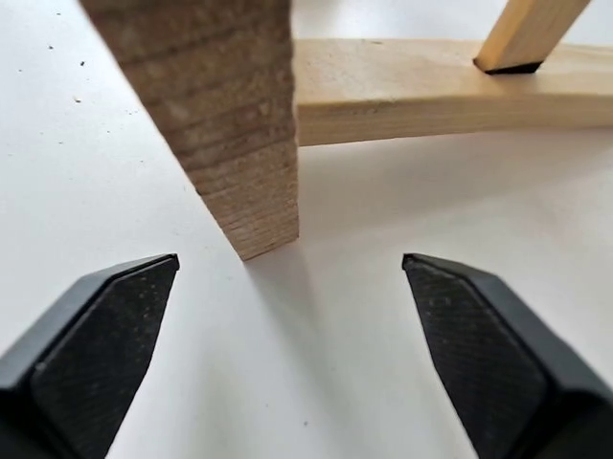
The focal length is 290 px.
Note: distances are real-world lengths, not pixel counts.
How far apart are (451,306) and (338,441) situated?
0.185 ft

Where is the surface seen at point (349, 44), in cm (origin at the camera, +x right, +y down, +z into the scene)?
(1.7, -7.3, 10.5)

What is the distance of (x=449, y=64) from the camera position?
108mm

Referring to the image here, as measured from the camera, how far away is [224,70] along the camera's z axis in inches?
1.58

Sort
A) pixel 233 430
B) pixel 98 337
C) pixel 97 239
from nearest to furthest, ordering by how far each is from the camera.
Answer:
pixel 98 337
pixel 233 430
pixel 97 239

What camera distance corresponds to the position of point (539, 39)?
9.8cm

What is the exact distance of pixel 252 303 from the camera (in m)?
0.108

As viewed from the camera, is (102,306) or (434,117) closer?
(102,306)

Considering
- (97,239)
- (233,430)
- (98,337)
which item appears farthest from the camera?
(97,239)

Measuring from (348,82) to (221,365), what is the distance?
0.341 feet

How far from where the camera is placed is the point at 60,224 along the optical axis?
114 mm

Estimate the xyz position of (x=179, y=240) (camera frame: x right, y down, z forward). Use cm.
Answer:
(-4.9, -0.2, 11.5)

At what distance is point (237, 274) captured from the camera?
0.112 metres

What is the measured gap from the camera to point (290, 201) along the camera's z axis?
0.277 feet

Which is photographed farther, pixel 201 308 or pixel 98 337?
pixel 201 308

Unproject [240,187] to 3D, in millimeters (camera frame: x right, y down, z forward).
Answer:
(-15, -14, 68)

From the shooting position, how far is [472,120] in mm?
117

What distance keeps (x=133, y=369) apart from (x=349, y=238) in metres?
0.084

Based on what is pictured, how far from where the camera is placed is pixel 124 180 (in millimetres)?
123

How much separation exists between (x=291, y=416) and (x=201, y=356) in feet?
0.116

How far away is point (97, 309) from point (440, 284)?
80mm

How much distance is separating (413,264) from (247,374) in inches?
2.54

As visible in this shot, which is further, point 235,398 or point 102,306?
point 235,398
